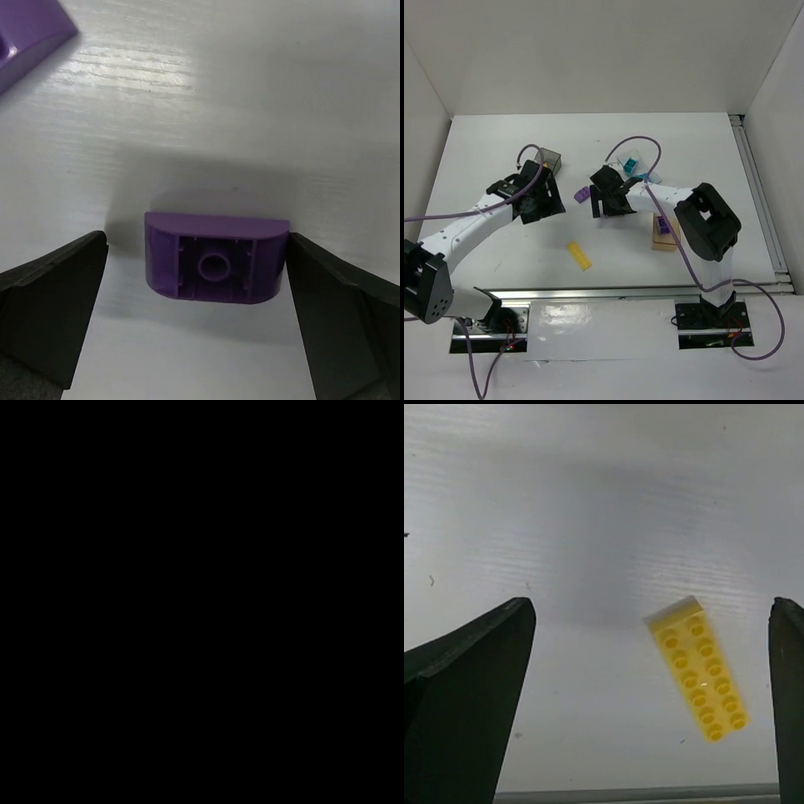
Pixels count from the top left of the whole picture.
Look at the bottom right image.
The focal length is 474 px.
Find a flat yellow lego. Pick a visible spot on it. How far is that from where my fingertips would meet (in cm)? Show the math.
Where the fingertips would meet: at (635, 611), depth ≈ 14.9 cm
Flat yellow lego: at (701, 683), depth ≈ 28.0 cm
Ahead = object depth - fingertip depth = 28.0 - 14.9 = 13.1 cm
Right of the fingertips ≈ 3.3 cm
Down from the fingertips ≈ 5.7 cm
Distance = √(ahead² + right² + down²) = √(13.1² + 3.3² + 5.7²) = 14.7 cm
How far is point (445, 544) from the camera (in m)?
0.22
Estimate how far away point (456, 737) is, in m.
0.10
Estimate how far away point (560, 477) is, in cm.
22.3
